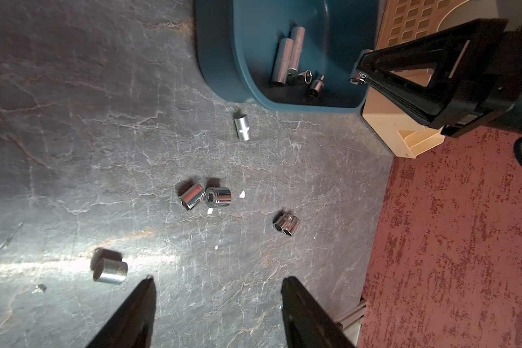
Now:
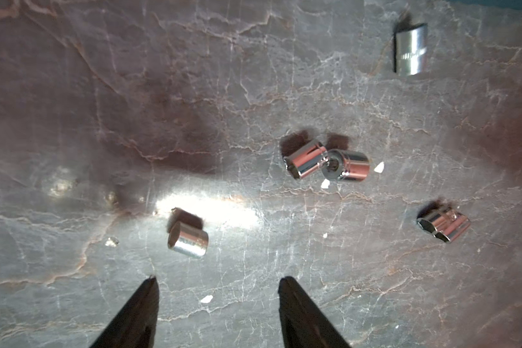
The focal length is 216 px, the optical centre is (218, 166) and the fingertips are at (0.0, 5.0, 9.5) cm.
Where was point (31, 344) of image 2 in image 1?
out of view
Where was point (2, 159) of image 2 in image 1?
out of view
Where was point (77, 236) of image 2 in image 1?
[3, 292]
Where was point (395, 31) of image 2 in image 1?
[233, 117]
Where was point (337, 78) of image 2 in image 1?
[205, 144]
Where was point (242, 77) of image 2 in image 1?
[144, 149]
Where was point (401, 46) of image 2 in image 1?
[237, 125]
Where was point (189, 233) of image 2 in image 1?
[112, 265]
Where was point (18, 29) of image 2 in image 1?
out of view
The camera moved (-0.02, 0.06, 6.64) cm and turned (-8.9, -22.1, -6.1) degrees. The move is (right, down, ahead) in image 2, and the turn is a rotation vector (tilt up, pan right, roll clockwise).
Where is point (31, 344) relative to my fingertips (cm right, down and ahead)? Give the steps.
Same point in image 1: out of view, so can't triangulate
Depth by eye ≈ 13.1 cm
Right of the camera ≈ -11.3 cm
Down from the camera ≈ 10.2 cm
Offset = (right, down, depth) - fingertips = (-11.3, 10.2, 13.1) - (0.0, 5.0, 9.5) = (-11.3, 5.2, 3.6) cm
Between the fingers? no
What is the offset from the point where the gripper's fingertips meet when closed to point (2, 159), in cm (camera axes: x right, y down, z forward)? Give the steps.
Same point in image 1: out of view, so can't triangulate
Depth by eye ≈ 9.8 cm
Right of the camera = (x - centre x) × depth / focal length = (2 - 218) × 9.8 / 216 = -9.8 cm
Down from the camera = (y - centre y) × depth / focal length = (159 - 166) × 9.8 / 216 = -0.3 cm
Offset = (right, down, depth) - fingertips = (-9.8, -0.3, 9.8) - (0.0, 5.0, 9.5) = (-9.8, -5.3, 0.3) cm
Between the fingers? no
